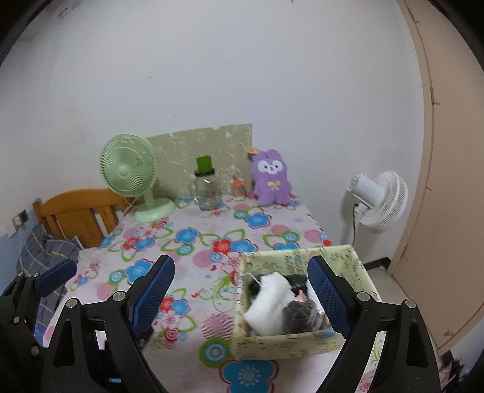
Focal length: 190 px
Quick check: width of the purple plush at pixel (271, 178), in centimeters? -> Just about 13.1 cm.
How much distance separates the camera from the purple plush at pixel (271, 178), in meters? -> Its depth is about 0.640 m.
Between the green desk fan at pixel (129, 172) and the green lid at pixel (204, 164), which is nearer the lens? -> The green desk fan is closer.
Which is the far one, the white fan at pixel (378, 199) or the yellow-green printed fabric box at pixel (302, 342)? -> The white fan, by depth.
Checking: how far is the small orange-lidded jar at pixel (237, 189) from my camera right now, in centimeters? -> That's 69.5 cm.
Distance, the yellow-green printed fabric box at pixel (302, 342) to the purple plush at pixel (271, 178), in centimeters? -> My estimate is 54.2 cm.
